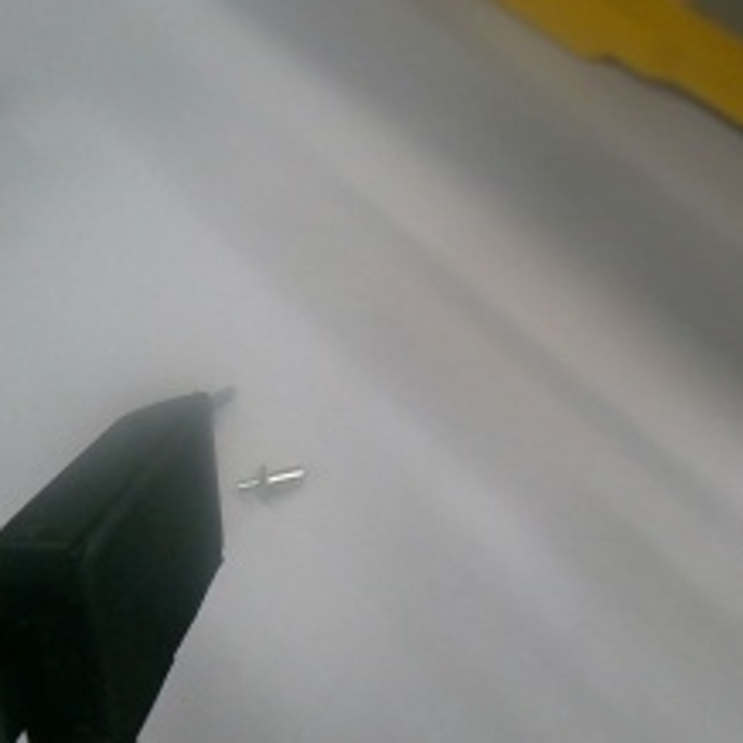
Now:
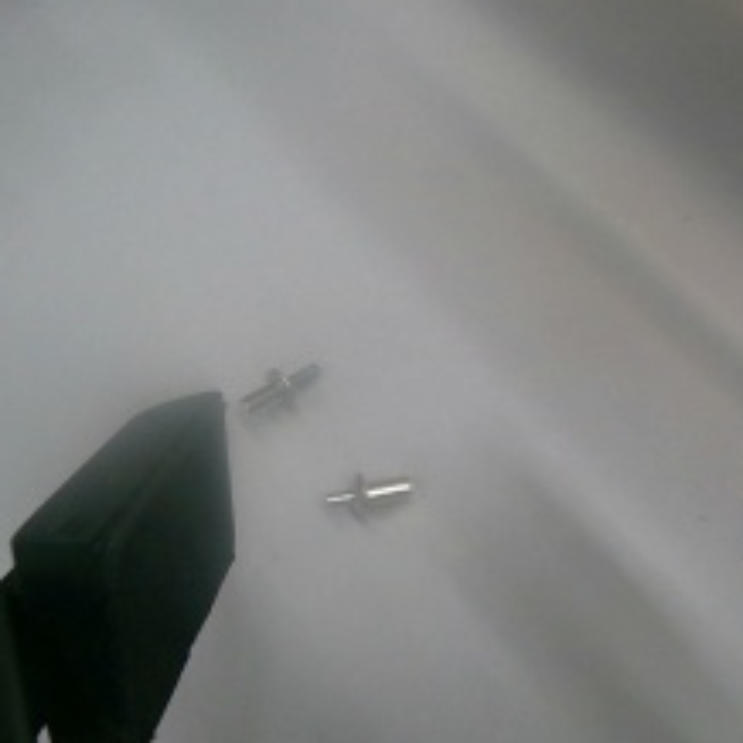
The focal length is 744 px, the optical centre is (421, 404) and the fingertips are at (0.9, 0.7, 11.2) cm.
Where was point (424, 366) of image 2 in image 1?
[315, 381]
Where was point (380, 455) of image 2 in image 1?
[280, 448]
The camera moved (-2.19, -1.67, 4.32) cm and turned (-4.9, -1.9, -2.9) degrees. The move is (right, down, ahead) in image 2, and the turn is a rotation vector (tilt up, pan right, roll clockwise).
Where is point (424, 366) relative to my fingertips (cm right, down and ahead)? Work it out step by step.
In image 1: (315, 381)
Lens distortion: small
Without the rotation = (315, 381) rotated by (4.9, 1.9, 2.9) degrees = (342, 312)
Shift in x = 342 - 424 = -82 px
Pixels from centre = 342 - 421 = -79 px
Depth = (focal length * move right - pixels from centre * move ahead) / shift = (744 * (-2.19) - (-79) * 4.32) / (-82) = (-1629.36 - (-341.28)) / (-82) = -1288.08 / (-82) = 15.7 cm
Right of the camera = (x - centre x) * depth / focal length = (424 - 421) * 15.7 / 744 = 0.1 cm
Down from the camera = (y - centre y) * depth / focal length = (366 - 404) * 15.7 / 744 = -0.8 cm
Offset = (right, down, depth) - fingertips = (0.1, -0.8, 15.7) - (0.9, 0.7, 11.2) = (-0.8, -1.5, 4.5) cm
Between the fingers? no
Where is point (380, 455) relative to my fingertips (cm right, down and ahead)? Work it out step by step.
In image 1: (280, 448)
Lens distortion: small
Without the rotation = (280, 448) rotated by (4.9, 1.9, 2.9) degrees = (305, 378)
Shift in y = 378 - 455 = -77 px
Pixels from centre = 378 - 404 = -26 px
Depth = (focal length * move down - pixels from centre * move ahead) / shift = (744 * (-1.67) - (-26) * 4.32) / (-77) = (-1242.48 - (-112.32)) / (-77) = -1130.16 / (-77) = 14.7 cm
Right of the camera = (x - centre x) * depth / focal length = (380 - 421) * 14.7 / 744 = -0.8 cm
Down from the camera = (y - centre y) * depth / focal length = (455 - 404) * 14.7 / 744 = 1.0 cm
Offset = (right, down, depth) - fingertips = (-0.8, 1.0, 14.7) - (0.9, 0.7, 11.2) = (-1.7, 0.3, 3.5) cm
Between the fingers? no
